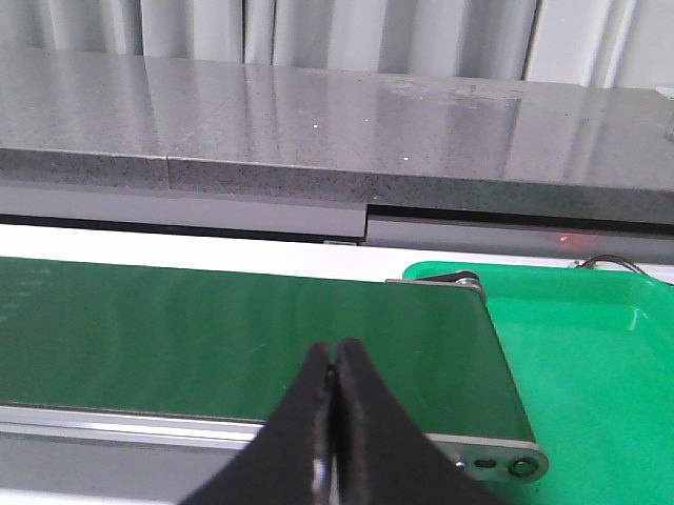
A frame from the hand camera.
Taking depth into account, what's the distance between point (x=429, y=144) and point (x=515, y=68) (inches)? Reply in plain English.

In the real scene, point (x=429, y=144) and point (x=515, y=68) are separated by 22.4 inches, point to point.

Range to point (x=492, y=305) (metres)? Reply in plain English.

In this image, the depth of point (x=492, y=305) is roughly 0.506 metres.

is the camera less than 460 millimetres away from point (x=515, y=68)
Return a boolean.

False

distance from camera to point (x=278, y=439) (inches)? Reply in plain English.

The camera sees point (x=278, y=439) at a depth of 2.9 inches.

